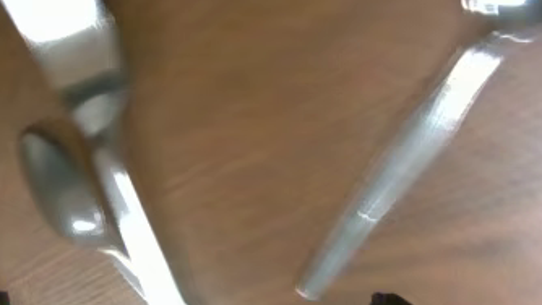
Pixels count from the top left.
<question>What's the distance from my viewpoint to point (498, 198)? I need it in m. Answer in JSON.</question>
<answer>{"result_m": 0.173}</answer>
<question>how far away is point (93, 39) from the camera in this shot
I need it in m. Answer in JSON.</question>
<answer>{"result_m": 0.157}</answer>
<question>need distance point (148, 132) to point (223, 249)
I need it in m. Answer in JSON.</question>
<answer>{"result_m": 0.049}</answer>
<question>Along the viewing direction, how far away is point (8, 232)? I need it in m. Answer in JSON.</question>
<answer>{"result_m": 0.186}</answer>
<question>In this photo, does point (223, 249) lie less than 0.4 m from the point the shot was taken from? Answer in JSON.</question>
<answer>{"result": true}</answer>
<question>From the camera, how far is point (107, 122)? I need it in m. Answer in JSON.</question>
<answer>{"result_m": 0.168}</answer>
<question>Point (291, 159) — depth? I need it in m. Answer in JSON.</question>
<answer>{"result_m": 0.171}</answer>
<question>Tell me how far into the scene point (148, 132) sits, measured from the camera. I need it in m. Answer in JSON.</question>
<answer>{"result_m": 0.168}</answer>
